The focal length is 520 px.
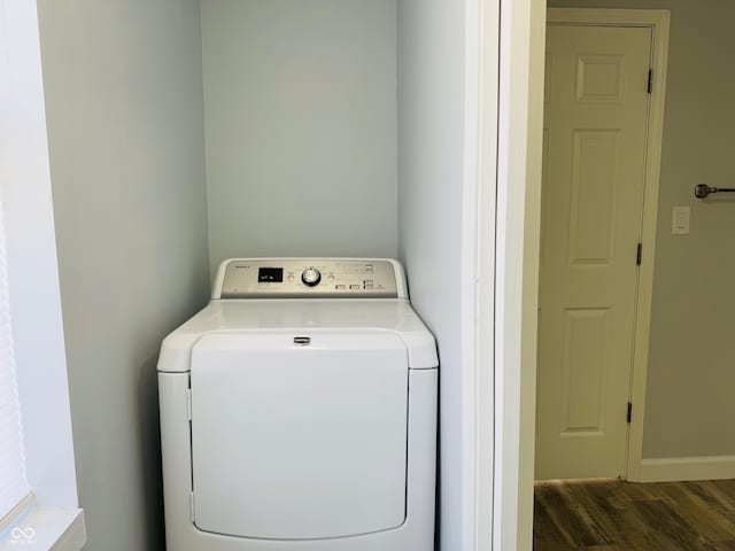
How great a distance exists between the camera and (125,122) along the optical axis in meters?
1.26

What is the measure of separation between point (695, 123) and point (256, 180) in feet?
6.17

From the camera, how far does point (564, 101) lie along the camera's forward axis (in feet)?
7.12

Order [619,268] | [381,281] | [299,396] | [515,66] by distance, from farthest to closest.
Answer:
1. [619,268]
2. [381,281]
3. [299,396]
4. [515,66]

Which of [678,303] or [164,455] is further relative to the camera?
[678,303]

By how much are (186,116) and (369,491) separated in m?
1.34

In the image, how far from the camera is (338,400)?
1220 mm

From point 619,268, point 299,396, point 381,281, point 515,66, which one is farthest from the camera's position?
point 619,268

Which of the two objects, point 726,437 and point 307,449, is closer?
point 307,449

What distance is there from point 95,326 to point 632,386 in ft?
7.15

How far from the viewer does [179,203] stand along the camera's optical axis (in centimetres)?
169

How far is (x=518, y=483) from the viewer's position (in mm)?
975

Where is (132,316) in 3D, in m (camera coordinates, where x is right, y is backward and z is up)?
(-0.58, -1.28, -0.10)

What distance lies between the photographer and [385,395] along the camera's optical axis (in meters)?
1.23

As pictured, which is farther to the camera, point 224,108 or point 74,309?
point 224,108

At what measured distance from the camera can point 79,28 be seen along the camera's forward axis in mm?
1046

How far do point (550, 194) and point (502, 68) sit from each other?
1.42 meters

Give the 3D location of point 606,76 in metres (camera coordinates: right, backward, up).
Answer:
(1.00, -2.18, 0.83)

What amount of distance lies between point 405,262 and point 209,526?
3.46 ft

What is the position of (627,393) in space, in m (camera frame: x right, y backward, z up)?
(1.17, -2.34, -0.53)

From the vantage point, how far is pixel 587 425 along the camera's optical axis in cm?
237

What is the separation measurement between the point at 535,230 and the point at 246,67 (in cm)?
151

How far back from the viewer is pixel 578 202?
2227 millimetres
